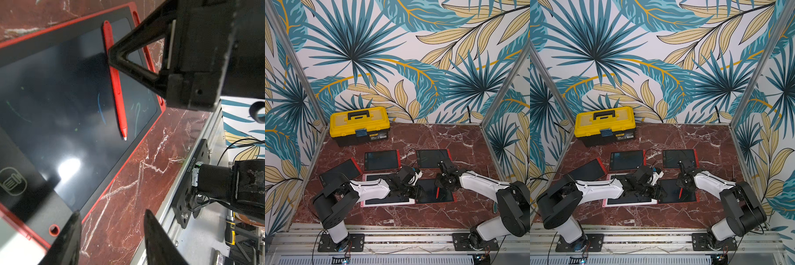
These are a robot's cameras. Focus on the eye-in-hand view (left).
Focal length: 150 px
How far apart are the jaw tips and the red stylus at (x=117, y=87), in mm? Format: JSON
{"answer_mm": 119}
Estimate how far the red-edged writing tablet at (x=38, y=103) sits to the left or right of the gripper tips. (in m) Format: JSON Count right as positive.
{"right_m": -0.055}
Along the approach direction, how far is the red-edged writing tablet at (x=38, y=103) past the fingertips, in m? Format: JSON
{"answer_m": 0.046}
